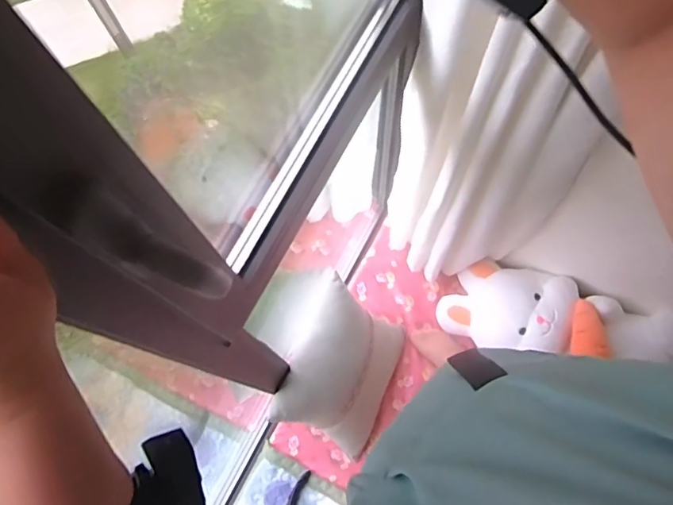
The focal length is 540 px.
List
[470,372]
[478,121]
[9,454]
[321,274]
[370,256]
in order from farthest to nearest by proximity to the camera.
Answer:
[370,256], [321,274], [478,121], [470,372], [9,454]

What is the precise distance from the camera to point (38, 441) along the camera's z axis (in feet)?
0.996

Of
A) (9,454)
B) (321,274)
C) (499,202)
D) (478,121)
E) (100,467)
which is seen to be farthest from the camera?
(321,274)

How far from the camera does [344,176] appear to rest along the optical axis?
66.95 inches

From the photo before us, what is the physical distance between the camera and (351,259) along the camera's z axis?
5.318 ft

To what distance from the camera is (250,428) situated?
1.484 metres

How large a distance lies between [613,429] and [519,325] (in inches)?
46.03

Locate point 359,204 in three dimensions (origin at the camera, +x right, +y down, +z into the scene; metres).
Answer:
(0.074, -0.152, 1.719)

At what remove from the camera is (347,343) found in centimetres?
131.1

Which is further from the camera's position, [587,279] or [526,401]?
[587,279]

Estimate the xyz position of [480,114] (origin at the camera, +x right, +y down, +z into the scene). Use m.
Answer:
(0.229, -0.219, 0.861)

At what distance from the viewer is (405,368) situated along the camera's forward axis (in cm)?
153.0

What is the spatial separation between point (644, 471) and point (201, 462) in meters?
1.380

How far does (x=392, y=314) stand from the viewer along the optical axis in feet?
5.168

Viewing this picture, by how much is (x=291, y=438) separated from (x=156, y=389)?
1.306ft

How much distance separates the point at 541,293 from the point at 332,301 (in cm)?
53.7

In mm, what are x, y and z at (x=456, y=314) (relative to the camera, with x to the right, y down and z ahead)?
(329, 168, 1483)

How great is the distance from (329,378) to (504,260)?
612 millimetres

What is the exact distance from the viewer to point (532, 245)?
1415mm

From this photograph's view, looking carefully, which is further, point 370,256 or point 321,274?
point 370,256

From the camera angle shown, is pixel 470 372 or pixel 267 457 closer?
pixel 470 372

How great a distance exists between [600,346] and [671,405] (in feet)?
3.794

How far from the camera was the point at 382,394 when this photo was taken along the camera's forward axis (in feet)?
4.908
